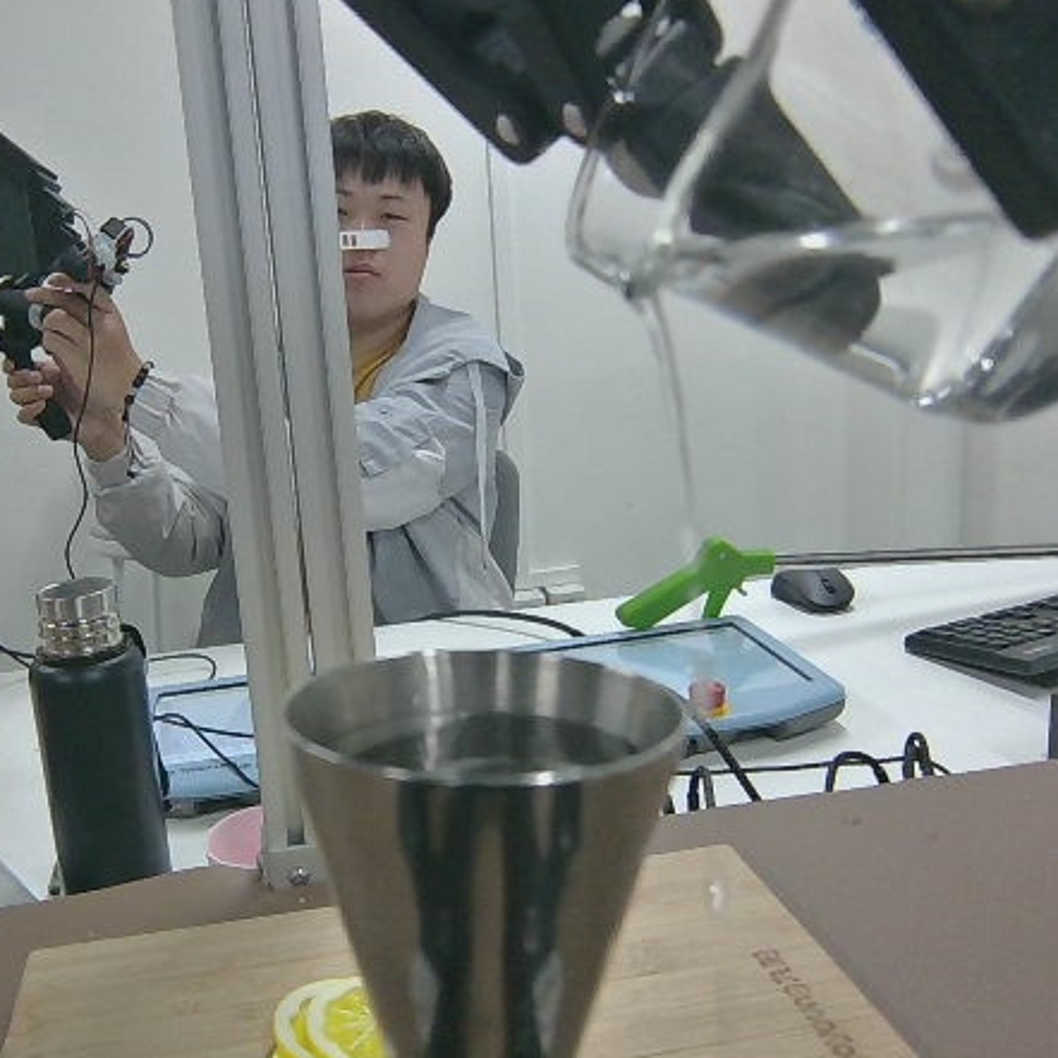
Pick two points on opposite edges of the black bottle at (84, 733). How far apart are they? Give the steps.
Physical size ≈ 6.7 cm
Edge pixels: (38, 741), (149, 723)
Size in pixels = √((149 − 38)² + (741 − 723)²) = 112 px
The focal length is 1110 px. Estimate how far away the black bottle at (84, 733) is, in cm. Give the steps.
Distance from the camera = focal length × physical size ÷ size in pixels = 1110 × 6.7 ÷ 112 = 66.4 cm
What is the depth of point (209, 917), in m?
0.535
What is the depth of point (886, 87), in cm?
15.3
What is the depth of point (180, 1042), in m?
0.428
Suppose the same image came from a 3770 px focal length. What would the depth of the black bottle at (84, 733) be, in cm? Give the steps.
Distance from the camera = focal length × physical size ÷ size in pixels = 3770 × 6.7 ÷ 112 = 225.5 cm
